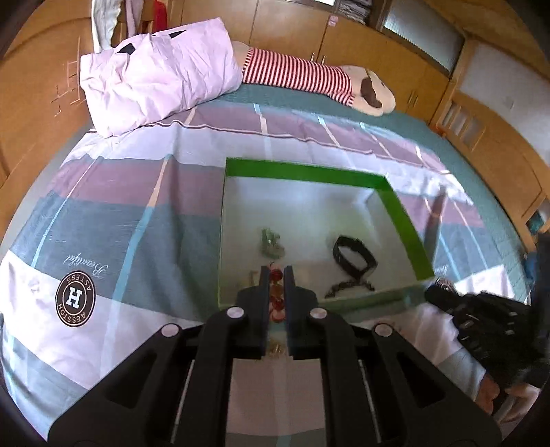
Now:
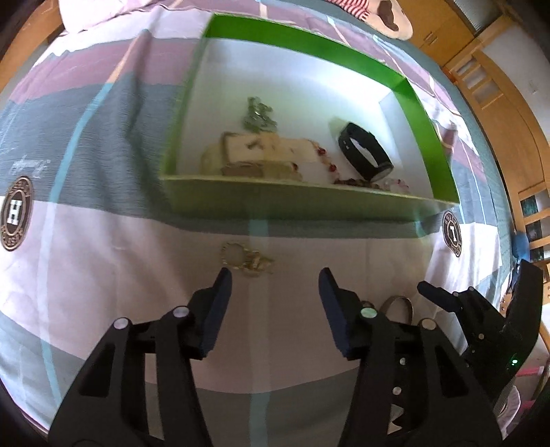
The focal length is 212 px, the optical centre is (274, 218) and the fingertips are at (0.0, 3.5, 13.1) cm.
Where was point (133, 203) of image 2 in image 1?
[188, 311]
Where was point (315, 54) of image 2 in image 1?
[309, 180]
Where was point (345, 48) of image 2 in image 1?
[333, 166]
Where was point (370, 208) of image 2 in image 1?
[359, 303]
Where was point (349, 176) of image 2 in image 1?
[341, 280]
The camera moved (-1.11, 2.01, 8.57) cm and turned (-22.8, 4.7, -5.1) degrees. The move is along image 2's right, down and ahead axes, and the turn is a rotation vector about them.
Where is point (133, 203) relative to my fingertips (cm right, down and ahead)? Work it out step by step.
In image 1: (188, 311)
Lens distortion: too large to triangulate
Depth ≈ 14.0 cm
Right of the camera ≈ -11.2 cm
Down from the camera ≈ -1.3 cm
Offset = (right, down, depth) - fingertips = (-11.2, -1.3, 14.0) - (0.0, 3.5, 13.1) = (-11.2, -4.8, 0.9) cm
Would the fingertips close on that exact spot? no
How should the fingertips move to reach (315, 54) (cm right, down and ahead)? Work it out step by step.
In image 1: (309, 180)
Lens distortion: too large to triangulate
Depth ≈ 20.1 cm
Right of the camera ≈ 5.1 cm
Down from the camera ≈ -20.4 cm
Offset = (right, down, depth) - fingertips = (5.1, -20.4, 20.1) - (0.0, 3.5, 13.1) = (5.1, -23.9, 7.0) cm
Would the fingertips close on that exact spot? no
